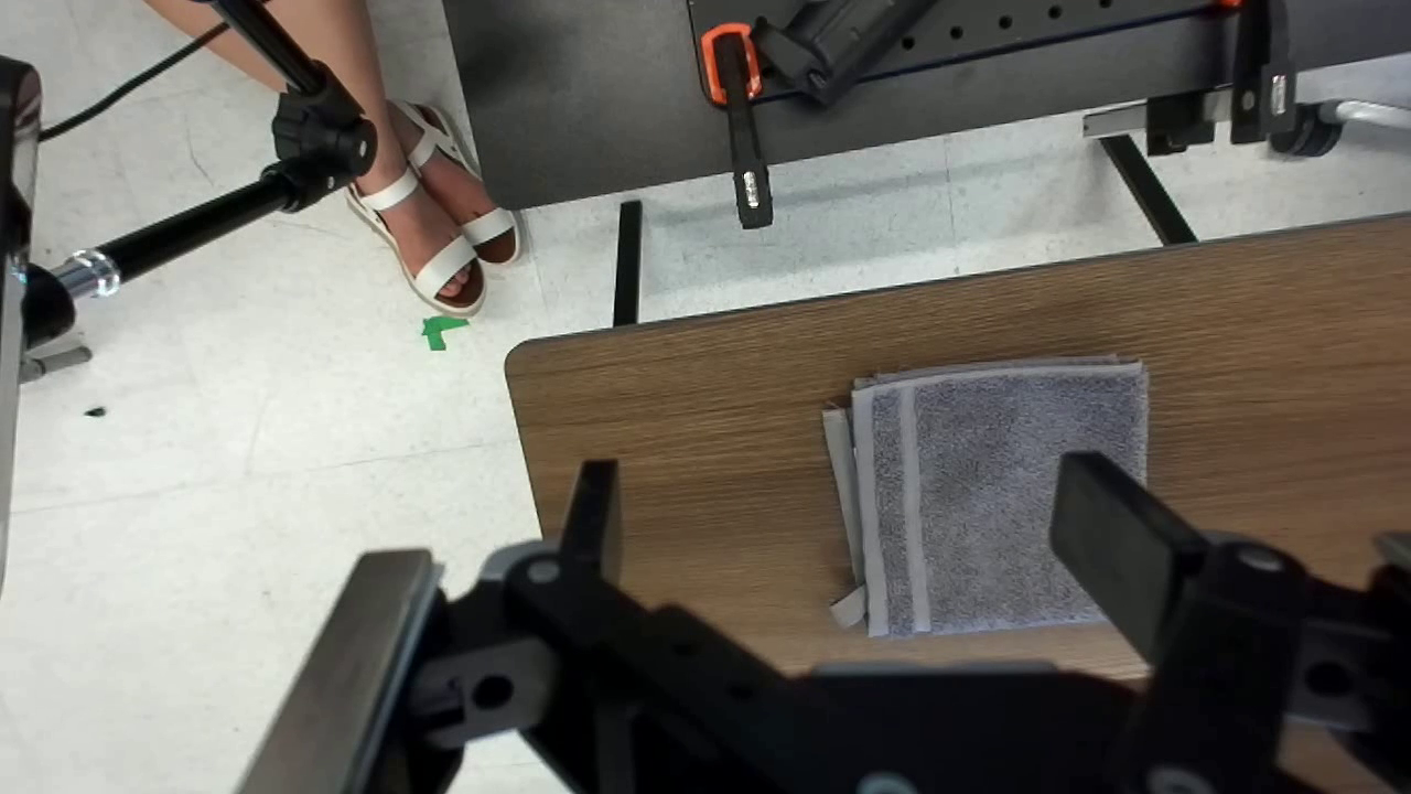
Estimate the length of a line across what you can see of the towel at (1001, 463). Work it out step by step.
Real span ≈ 17.7 cm
Edges: (994, 363), (1014, 628)
Span in the image = √((1014 - 994)² + (628 - 363)²) = 266 px
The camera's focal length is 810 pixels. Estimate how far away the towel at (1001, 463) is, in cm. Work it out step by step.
Depth = focal length × real span / span in the image = 810 × 17.7 / 266 = 53.9 cm
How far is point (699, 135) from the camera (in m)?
0.49
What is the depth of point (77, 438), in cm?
141.9
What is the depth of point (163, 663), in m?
1.54
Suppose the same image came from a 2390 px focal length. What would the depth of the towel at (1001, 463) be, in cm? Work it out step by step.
Depth = focal length × real span / span in the image = 2390 × 17.7 / 266 = 159.0 cm
